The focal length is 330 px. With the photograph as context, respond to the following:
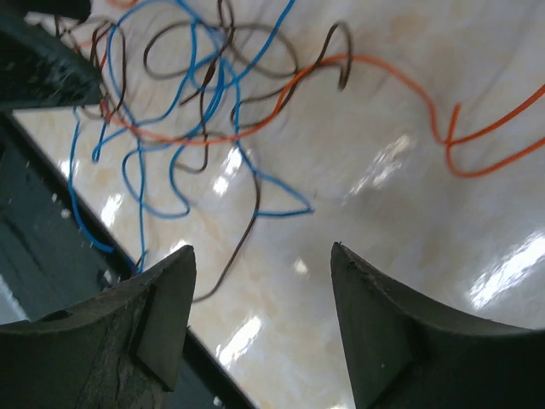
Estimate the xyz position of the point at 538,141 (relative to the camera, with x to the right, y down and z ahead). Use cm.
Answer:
(10.4, -2.6, 12.9)

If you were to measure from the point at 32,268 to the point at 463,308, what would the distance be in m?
0.33

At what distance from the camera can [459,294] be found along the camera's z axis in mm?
146

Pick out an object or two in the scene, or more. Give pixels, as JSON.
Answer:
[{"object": "cables", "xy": [188, 95]}]

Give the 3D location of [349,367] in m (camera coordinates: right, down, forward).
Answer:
(0.028, 0.058, 0.120)

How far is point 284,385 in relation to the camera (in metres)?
0.19

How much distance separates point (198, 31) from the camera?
0.20 metres

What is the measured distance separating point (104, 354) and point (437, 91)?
0.499 feet

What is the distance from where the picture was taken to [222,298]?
0.21m

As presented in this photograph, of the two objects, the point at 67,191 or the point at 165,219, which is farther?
the point at 67,191

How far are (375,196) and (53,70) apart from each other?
13.4cm

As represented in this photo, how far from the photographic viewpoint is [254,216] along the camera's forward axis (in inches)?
7.46

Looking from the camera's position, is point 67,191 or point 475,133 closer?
point 475,133

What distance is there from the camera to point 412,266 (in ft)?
0.51

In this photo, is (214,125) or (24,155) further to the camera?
(24,155)

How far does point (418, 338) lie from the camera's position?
66 millimetres

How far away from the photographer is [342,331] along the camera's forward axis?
13.0 centimetres

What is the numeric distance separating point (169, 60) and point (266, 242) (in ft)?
0.42
